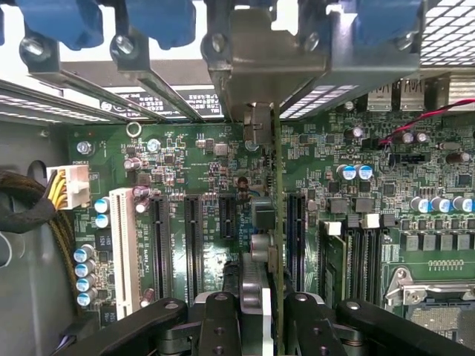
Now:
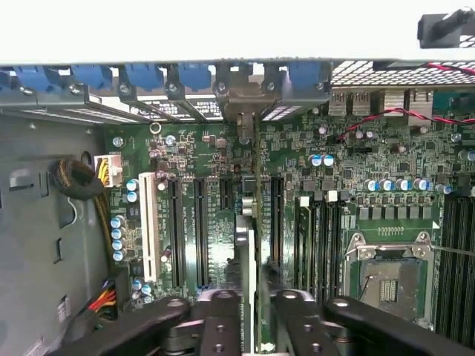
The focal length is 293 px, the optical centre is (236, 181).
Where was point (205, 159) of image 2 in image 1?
[199, 170]
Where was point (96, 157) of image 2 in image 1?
[49, 169]
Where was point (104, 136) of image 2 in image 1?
[66, 140]
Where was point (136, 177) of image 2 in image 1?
[107, 195]
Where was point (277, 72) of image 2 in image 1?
[324, 15]
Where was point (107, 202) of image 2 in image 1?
[69, 227]
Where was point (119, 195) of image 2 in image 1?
[86, 218]
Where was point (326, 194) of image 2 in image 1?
[362, 218]
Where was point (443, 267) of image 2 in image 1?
out of view
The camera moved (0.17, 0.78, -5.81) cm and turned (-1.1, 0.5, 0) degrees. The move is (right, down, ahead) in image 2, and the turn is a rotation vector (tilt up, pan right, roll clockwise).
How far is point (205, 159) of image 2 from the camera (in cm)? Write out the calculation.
In image 1: (199, 170)
Lens distortion: small
With the camera's turn undone = (199, 170) rotated by (1.1, -0.5, 0) degrees = (196, 164)
Disparity in x = 196 - 205 = -9 px, too small to triangulate
Estimated depth ~ 23.3 cm
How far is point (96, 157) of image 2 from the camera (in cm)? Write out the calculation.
In image 1: (49, 169)
Lens distortion: small
With the camera's turn undone = (49, 169) rotated by (1.1, -0.5, 0) degrees = (45, 163)
Disparity in x = 45 - 96 = -51 px
Pixels from centre = 45 - 236 = -191 px
Depth = (focal length * move right - pixels from centre * move ahead) / disparity = (293 * 0.17 - (-191) * (-5.81)) / (-51) = (49.81 - 1109.71) / (-51) = -1059.9 / (-51) = 20.8 cm
